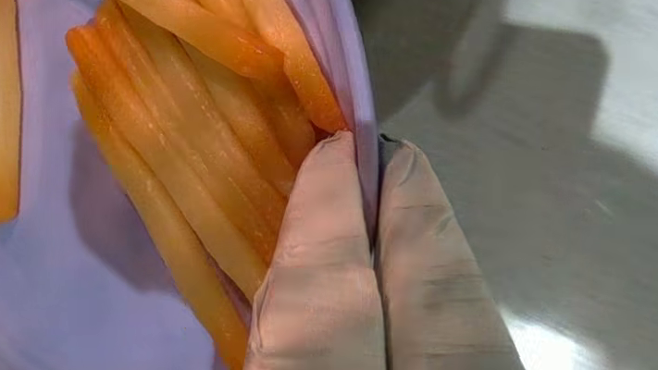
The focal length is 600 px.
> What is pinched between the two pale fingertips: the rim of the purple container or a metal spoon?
Rim
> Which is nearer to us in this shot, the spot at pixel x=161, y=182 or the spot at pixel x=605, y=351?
The spot at pixel x=161, y=182
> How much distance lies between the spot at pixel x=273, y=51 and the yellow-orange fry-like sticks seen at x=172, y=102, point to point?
0.033 m
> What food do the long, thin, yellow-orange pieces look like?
Fries
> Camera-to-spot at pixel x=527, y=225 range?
0.213 m
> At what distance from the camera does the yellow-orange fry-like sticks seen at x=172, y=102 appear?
0.151 m
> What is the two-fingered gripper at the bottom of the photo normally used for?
It is used for grasping and holding objects.
